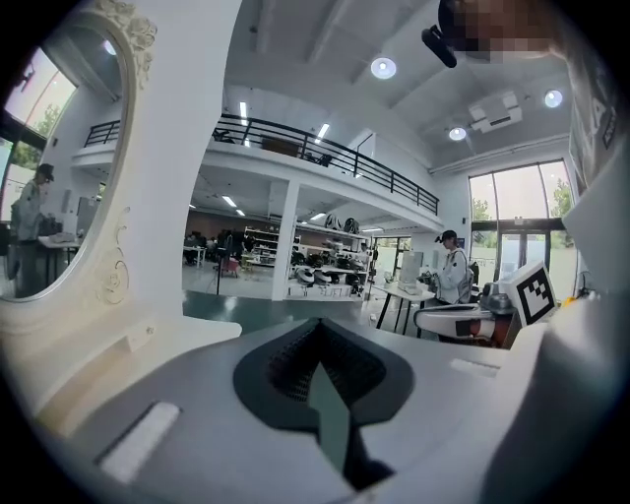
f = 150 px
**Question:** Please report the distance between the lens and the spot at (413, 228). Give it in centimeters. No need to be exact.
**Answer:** About 512cm

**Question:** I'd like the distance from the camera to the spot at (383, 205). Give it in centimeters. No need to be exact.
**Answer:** About 337cm

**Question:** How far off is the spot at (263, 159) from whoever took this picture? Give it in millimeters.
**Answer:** About 2421mm

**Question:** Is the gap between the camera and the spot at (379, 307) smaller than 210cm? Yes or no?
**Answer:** No

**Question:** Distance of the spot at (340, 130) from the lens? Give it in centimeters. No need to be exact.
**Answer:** About 397cm

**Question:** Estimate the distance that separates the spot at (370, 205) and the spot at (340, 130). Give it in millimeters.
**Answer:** About 2891mm

